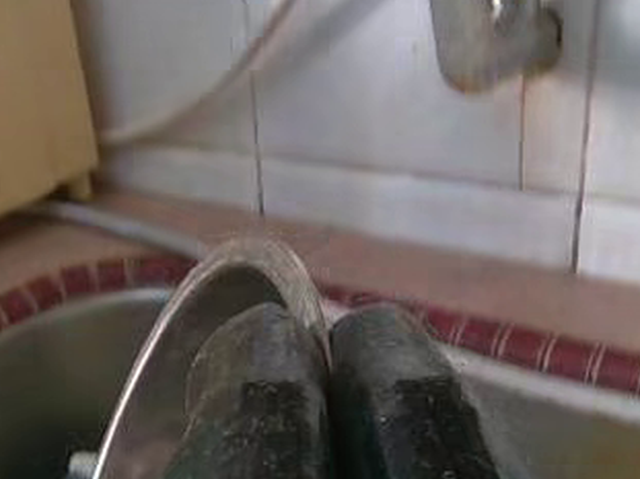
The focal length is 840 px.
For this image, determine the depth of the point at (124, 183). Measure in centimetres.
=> Measured from the camera, the point at (124, 183) is 56.8 centimetres away.
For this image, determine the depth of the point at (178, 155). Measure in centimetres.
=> Measured from the camera, the point at (178, 155) is 52.9 centimetres away.
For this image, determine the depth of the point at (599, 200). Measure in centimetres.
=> Measured from the camera, the point at (599, 200) is 38.5 centimetres away.
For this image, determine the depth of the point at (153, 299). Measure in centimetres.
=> Measured from the camera, the point at (153, 299) is 43.2 centimetres away.
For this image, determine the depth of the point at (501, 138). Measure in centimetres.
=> Measured from the camera, the point at (501, 138) is 40.3 centimetres away.
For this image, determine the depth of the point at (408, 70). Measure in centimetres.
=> Measured from the camera, the point at (408, 70) is 41.9 centimetres away.
